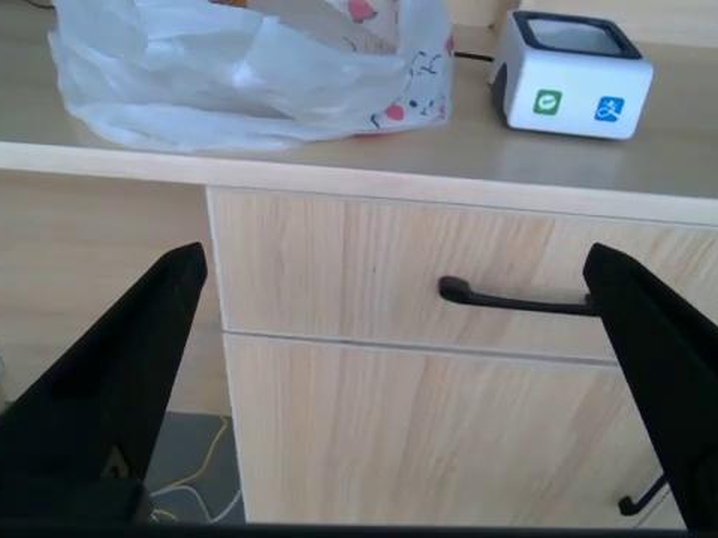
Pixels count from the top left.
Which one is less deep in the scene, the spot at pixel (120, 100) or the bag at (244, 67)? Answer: bag at (244, 67)
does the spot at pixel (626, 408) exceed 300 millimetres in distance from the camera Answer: yes
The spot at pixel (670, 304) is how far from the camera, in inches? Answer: 4.0
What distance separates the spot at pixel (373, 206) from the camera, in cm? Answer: 31.7
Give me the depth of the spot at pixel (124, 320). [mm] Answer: 94
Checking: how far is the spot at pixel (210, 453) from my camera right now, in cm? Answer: 108.9
